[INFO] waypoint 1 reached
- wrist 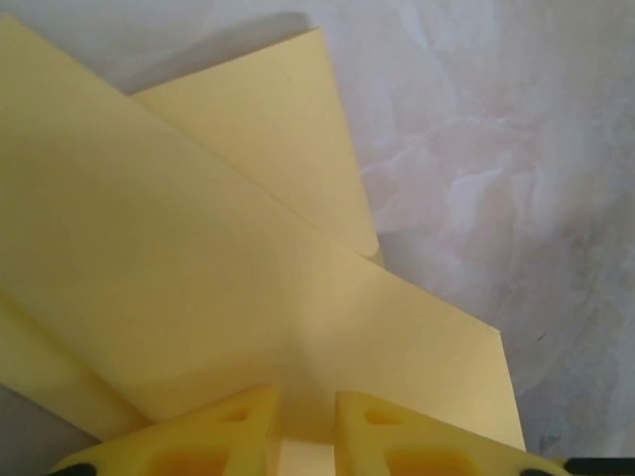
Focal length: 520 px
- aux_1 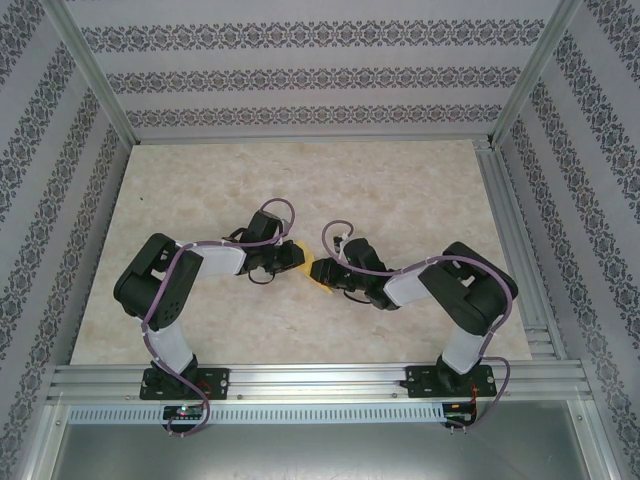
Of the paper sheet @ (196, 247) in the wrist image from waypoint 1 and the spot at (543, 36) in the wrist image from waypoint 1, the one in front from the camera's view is the paper sheet @ (196, 247) in the wrist image from waypoint 1.
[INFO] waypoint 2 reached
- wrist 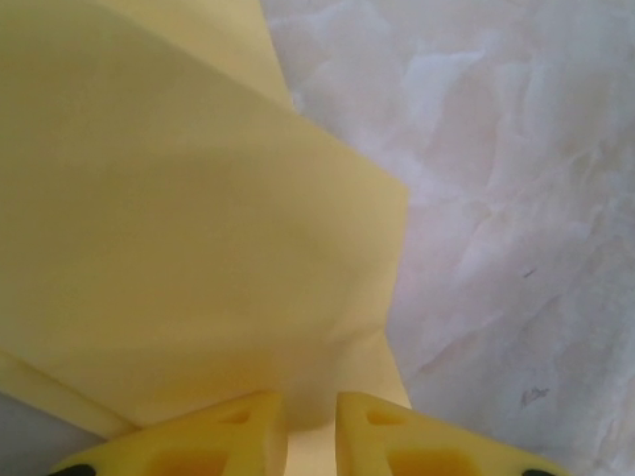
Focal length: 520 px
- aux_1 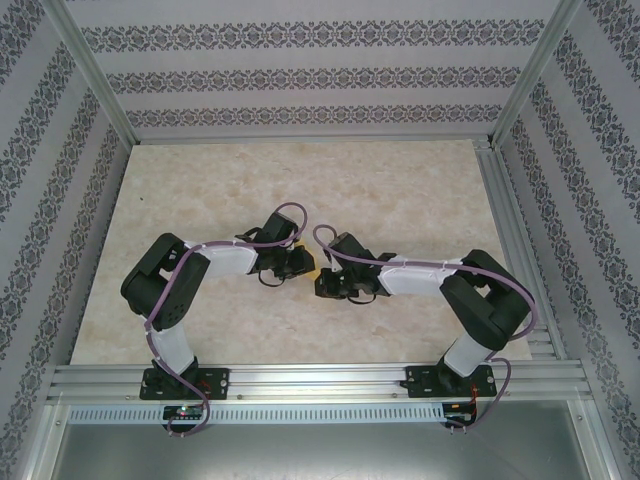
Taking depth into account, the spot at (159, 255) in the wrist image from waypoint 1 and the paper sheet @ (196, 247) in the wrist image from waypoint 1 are 0.6 cm apart.
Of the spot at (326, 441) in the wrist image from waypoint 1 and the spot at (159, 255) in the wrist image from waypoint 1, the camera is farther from the spot at (326, 441) in the wrist image from waypoint 1.
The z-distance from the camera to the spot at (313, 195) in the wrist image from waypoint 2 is 8.4 cm.
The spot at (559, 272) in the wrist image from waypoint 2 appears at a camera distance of 14.5 cm.
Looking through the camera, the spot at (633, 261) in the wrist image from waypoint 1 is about 20.0 cm away.
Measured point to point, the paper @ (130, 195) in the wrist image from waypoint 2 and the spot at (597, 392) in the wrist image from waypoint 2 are 18.2 cm apart.
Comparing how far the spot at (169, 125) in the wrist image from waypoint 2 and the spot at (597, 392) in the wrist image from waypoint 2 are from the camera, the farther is the spot at (597, 392) in the wrist image from waypoint 2.
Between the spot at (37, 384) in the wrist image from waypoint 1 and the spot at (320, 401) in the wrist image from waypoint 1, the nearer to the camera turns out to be the spot at (37, 384) in the wrist image from waypoint 1.
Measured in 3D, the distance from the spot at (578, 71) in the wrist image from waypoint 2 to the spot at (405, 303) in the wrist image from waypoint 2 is 7.2 cm.
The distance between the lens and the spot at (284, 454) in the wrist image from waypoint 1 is 9.6 cm.
